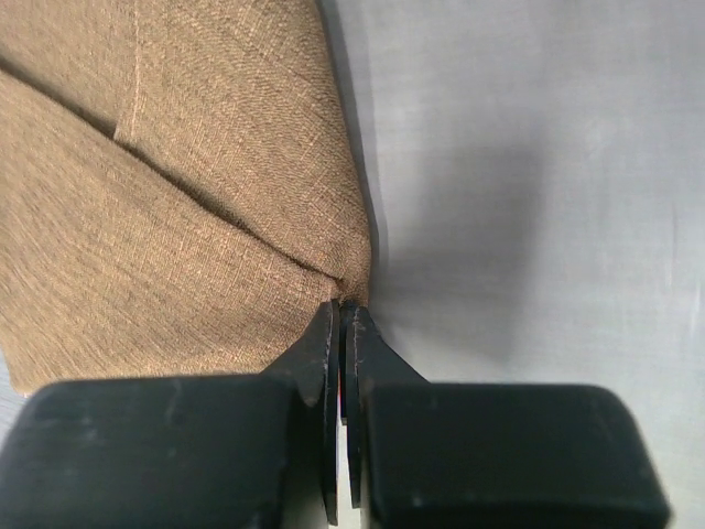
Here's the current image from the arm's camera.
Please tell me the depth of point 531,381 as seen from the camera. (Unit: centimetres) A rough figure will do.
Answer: 14 centimetres
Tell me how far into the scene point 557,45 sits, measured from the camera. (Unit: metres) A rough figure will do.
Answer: 0.11 metres
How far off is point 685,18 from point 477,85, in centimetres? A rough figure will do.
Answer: 5 centimetres
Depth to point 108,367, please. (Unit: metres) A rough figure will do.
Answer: 0.21 metres
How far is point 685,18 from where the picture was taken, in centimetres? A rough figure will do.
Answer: 9 centimetres
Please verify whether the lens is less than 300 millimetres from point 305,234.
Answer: yes
